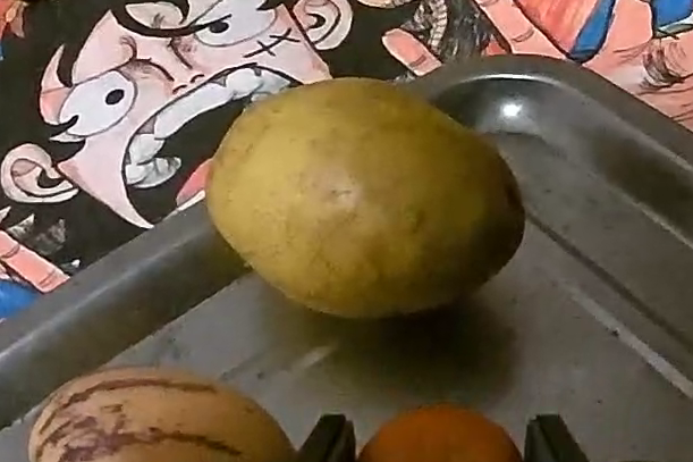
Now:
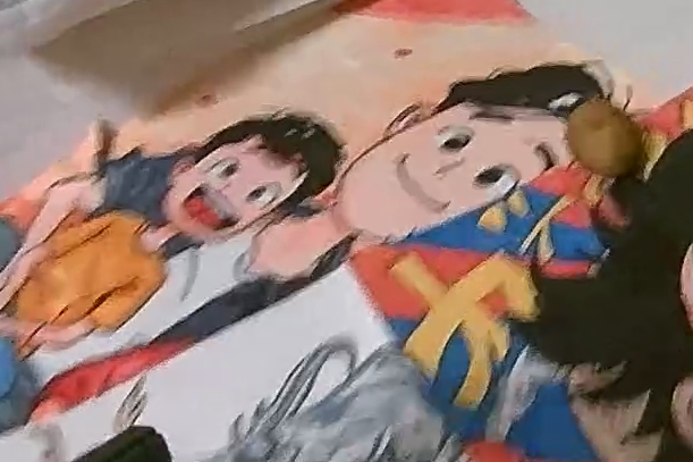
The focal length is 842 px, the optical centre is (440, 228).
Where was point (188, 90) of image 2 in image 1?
out of view
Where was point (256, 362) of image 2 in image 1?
out of view
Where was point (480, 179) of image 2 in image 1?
out of view
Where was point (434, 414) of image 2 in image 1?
out of view
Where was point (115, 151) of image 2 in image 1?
out of view
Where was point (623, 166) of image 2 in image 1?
out of view
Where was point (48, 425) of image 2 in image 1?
out of view
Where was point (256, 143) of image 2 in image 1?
out of view
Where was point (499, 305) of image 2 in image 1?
out of view
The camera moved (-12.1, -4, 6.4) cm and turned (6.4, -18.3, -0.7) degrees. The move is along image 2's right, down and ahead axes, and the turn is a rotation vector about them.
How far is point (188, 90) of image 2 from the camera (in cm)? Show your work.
In image 1: out of view, so can't triangulate
Estimated depth ≈ 38.0 cm
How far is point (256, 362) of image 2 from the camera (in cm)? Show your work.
In image 1: out of view, so can't triangulate
Estimated depth ≈ 26.4 cm
